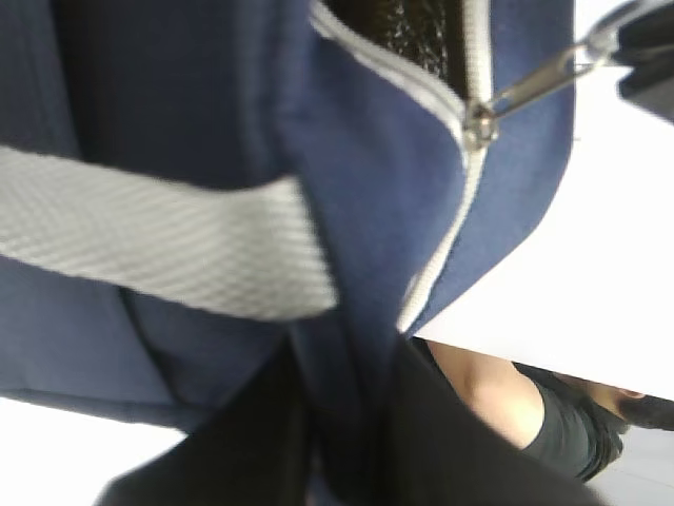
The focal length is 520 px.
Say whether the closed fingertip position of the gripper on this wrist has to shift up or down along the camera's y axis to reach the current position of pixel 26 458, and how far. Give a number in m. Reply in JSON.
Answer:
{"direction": "down", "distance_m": 0.074}

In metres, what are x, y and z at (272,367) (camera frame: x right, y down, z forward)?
(-0.012, 0.023, 0.092)

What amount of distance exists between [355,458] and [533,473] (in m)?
0.041

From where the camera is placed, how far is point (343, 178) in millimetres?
102

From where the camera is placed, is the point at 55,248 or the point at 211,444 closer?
the point at 211,444

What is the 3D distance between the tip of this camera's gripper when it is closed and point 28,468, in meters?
0.213

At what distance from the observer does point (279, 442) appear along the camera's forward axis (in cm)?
6.8

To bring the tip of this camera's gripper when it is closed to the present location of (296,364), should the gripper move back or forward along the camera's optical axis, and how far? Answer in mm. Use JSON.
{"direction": "back", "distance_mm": 28}

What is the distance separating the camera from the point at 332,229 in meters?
0.098

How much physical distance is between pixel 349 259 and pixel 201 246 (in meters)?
0.028

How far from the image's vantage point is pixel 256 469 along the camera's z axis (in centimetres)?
6.1

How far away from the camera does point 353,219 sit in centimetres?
10.0

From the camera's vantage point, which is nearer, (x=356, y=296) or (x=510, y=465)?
(x=510, y=465)

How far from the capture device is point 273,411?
0.253 ft

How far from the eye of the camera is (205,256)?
99 millimetres

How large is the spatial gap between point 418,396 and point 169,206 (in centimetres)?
5.8

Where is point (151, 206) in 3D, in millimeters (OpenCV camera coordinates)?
(-36, -6, 100)

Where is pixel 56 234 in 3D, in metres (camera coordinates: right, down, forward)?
(-0.055, 0.000, 0.102)

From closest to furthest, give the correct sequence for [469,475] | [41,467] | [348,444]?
[469,475], [348,444], [41,467]

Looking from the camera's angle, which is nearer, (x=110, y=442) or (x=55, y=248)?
(x=55, y=248)

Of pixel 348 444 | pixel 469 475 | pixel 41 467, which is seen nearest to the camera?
pixel 469 475

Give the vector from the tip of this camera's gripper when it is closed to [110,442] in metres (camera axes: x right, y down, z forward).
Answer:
(-0.128, 0.082, 0.169)

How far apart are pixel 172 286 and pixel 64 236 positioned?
0.023 metres

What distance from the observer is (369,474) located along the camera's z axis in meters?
0.096

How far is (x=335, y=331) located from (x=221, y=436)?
0.032 metres

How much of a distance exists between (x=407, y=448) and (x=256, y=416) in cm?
2.2

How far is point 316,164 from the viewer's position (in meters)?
0.101
